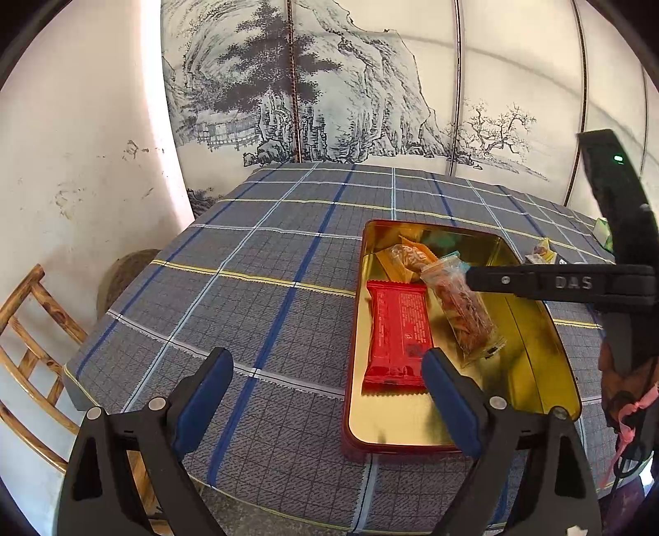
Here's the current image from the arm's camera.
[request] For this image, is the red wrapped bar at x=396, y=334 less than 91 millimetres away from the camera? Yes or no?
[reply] no
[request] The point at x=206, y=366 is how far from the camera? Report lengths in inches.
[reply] 3.4 inches
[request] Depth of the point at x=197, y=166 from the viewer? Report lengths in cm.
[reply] 79.4 centimetres
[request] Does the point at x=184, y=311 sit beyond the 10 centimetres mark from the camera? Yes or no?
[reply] yes
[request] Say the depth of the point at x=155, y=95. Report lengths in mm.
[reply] 580 millimetres
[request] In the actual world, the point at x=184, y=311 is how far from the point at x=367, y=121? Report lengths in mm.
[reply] 703 millimetres
